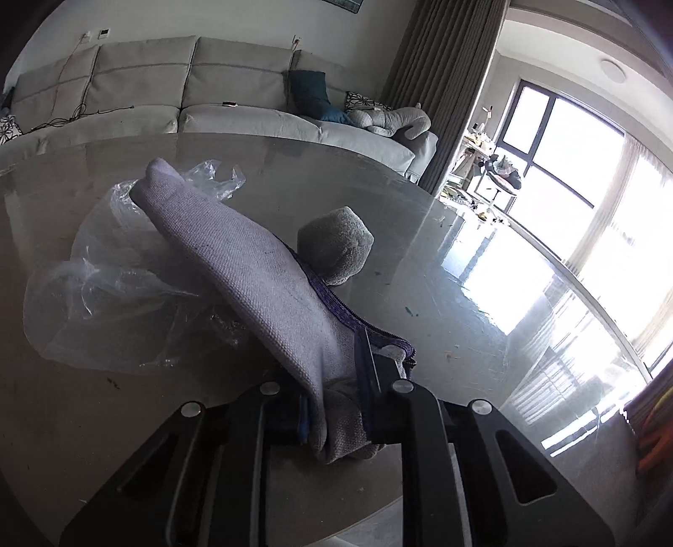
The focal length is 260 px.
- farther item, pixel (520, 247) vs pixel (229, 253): pixel (520, 247)
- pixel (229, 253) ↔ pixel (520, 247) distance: 307.1 centimeters
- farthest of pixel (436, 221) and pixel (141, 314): pixel (436, 221)
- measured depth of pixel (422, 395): 7.3 centimeters
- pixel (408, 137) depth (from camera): 160.9 centimeters
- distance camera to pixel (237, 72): 120.0 centimeters
